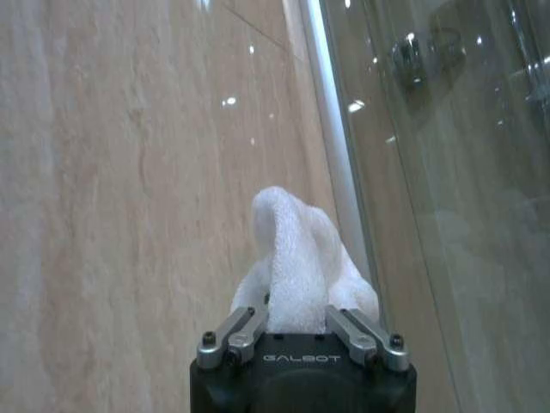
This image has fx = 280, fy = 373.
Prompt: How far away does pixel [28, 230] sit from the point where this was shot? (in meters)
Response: It's roughly 0.194 meters from the lens.

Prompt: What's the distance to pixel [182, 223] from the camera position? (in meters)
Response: Approximately 0.282 meters.

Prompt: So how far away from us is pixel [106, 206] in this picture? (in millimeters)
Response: It's roughly 234 millimeters from the lens.

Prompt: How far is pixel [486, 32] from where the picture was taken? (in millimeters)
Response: It's roughly 432 millimeters from the lens.

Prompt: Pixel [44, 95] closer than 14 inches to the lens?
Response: yes

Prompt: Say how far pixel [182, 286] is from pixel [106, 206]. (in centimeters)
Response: They're about 8.5 centimeters apart.

